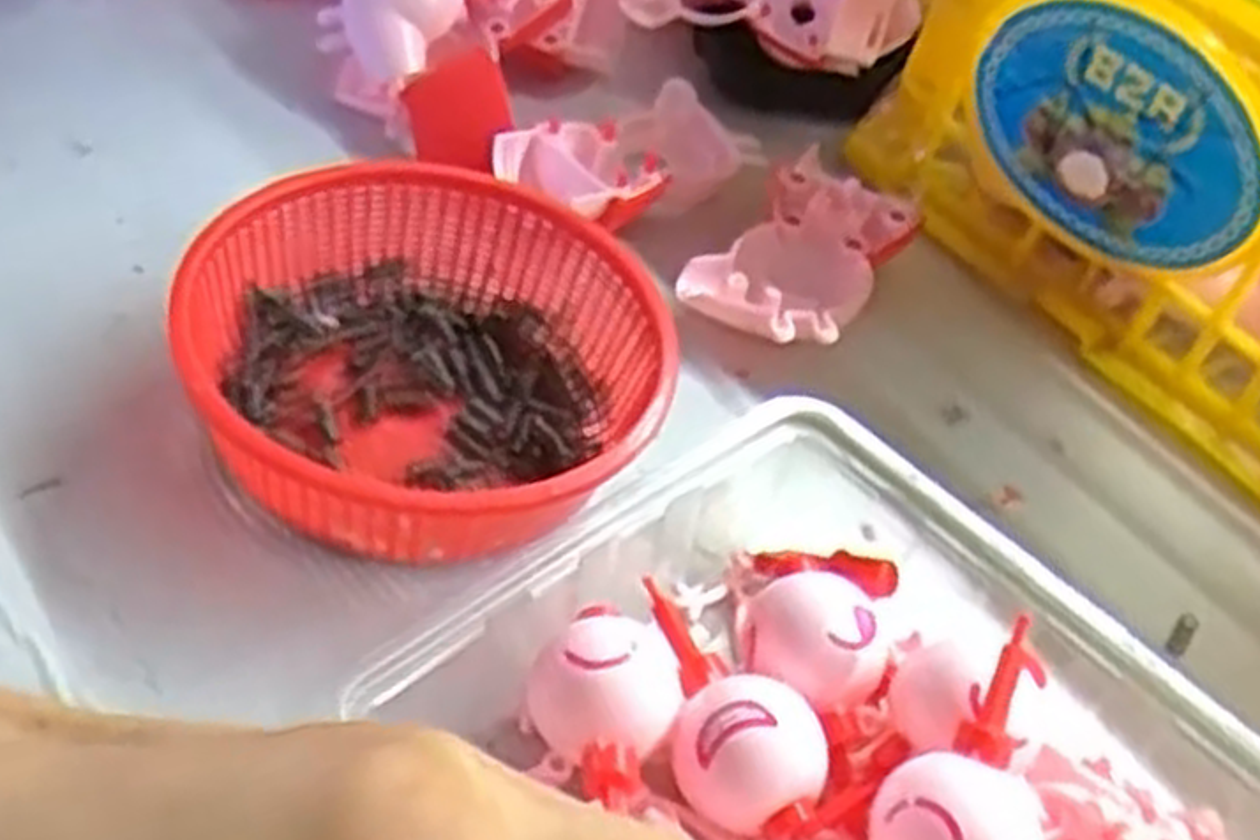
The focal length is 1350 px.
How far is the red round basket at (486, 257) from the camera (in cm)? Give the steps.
Opposite edges: (171, 360), (679, 360)
True size ≈ 14.5 cm
Size in the image = 679 − 171 = 508 px
Distance from the camera = focal length × true size / size in the image = 1350 × 14.5 / 508 = 38.5 cm
